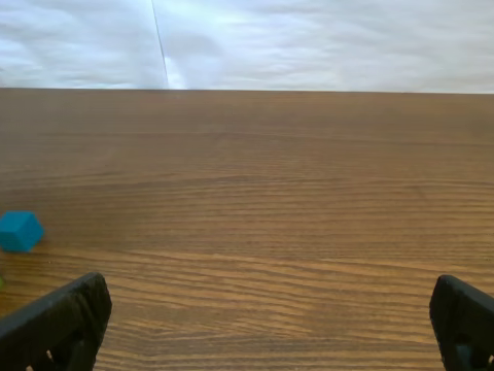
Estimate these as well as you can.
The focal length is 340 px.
Prompt: How far does the hand need to go straight ahead to be even with the blue cube? Report lengths in cm.
Response: approx. 16.8 cm

Prompt: Please say whether the blue cube lies to the right of the robot's hand. (Y/N)
Response: N

